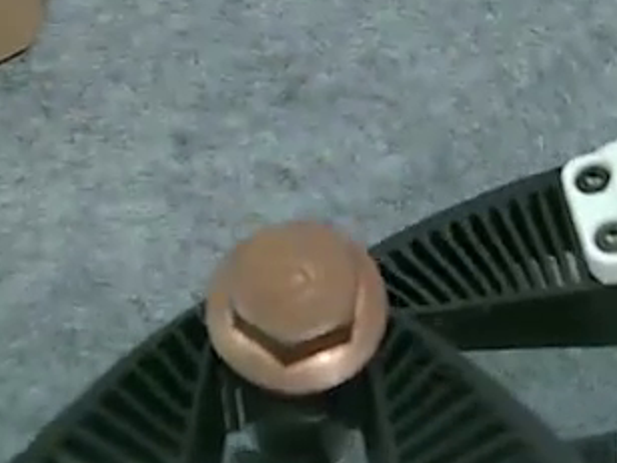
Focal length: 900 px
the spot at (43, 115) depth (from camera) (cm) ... 36.0
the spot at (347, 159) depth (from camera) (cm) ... 38.2
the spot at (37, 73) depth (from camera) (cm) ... 37.5
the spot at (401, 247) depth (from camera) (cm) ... 15.8
